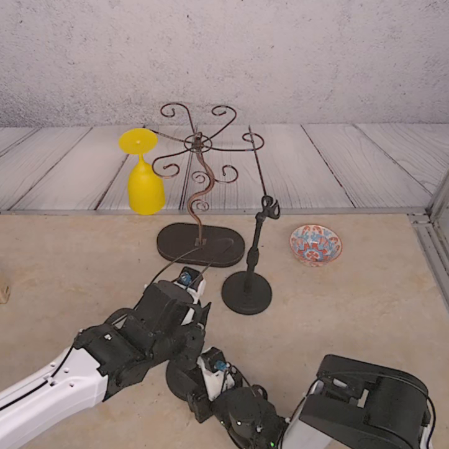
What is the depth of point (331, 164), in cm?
117.2
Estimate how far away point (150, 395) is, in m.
0.92
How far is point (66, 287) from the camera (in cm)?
109.3
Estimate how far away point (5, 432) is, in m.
0.46
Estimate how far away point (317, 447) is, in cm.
64.1
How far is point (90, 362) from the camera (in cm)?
55.0
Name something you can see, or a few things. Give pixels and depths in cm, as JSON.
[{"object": "black microphone stand pole", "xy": [270, 208], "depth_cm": 91.1}, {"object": "scrolled wire holder", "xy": [165, 164], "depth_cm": 86.1}, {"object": "red blue patterned bowl", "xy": [315, 245], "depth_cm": 114.0}, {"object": "yellow plastic goblet", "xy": [146, 191], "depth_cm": 98.1}, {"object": "dark oval stand base", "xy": [171, 230], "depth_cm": 118.7}]
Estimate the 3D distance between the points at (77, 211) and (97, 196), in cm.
7.7
